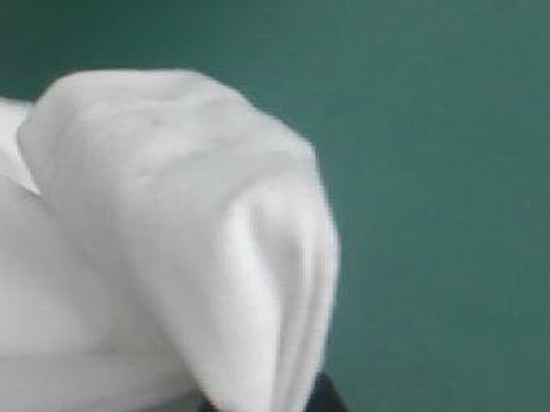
[request] What depth does the camera see point (369,167) at?
1) 0.190 meters 2) 0.318 meters
[reply] 2
[request] Can you tell me whether point (503,248) or point (233,351) is closer to the camera?
1) point (503,248) 2) point (233,351)
[reply] 2
[request] distance from camera to point (215,365)?
1) 0.220 meters 2) 0.106 meters 3) 0.051 meters
[reply] 2
[request] At what distance from the camera does point (453,396) appear?
1) 0.176 meters 2) 0.300 meters 3) 0.061 meters 4) 0.104 meters
[reply] 2
